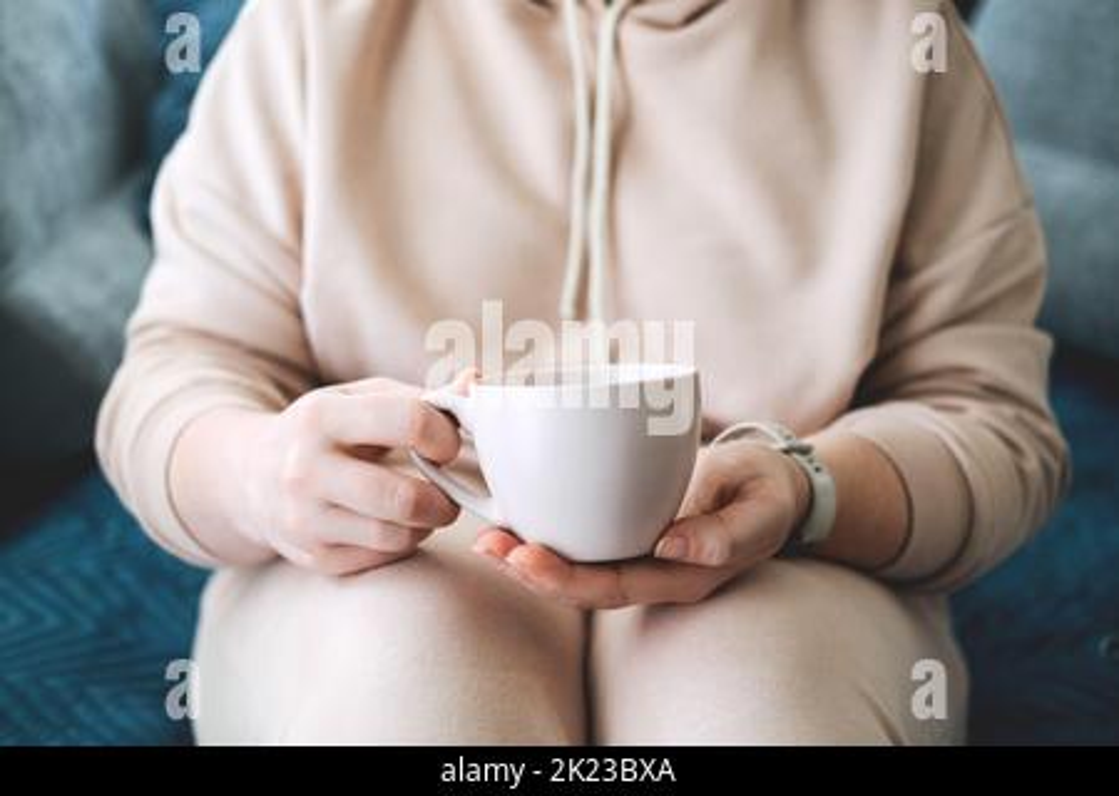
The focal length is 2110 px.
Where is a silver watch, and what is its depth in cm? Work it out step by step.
Location: (806, 463)
Edges: (759, 424), (831, 526)
Size in the image = sqrt((831 - 759)^2 + (526 - 424)^2) = 125 px
Real size: about 5.6 cm
Depth = focal length * real size / size in the image = 2110 * 5.6 / 125 = 94.5 cm
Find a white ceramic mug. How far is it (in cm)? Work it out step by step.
Location: (578, 456)
Edges: (414, 461), (697, 448)
Size in the image = sqrt((697 - 414)^2 + (461 - 448)^2) = 283 px
Real size: about 11.2 cm
Depth = focal length * real size / size in the image = 2110 * 11.2 / 283 = 83.5 cm
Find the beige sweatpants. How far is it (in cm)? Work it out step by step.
Location: (568, 662)
Edges: (202, 655), (963, 670)
Size in the image = sqrt((963 - 202)^2 + (670 - 655)^2) = 761 px
Real size: about 32.5 cm
Depth = focal length * real size / size in the image = 2110 * 32.5 / 761 = 90.1 cm
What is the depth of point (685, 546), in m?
0.86
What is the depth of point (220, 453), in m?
0.96
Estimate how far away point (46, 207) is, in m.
1.21
